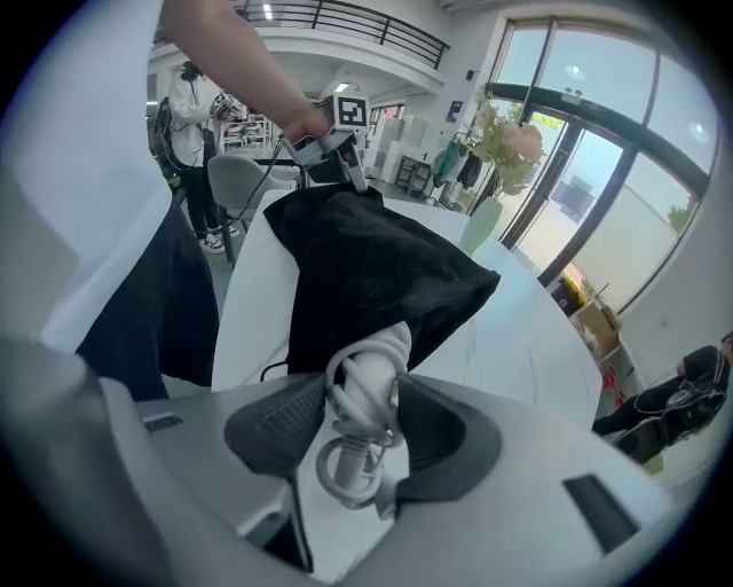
From the viewpoint of this photo, point <432, 202> is 3.2 metres away.
Of point <226, 288> and point <372, 390>, the camera is farther from point <226, 288>.
In camera coordinates, point <423, 194> has a depth of 3.3 metres.
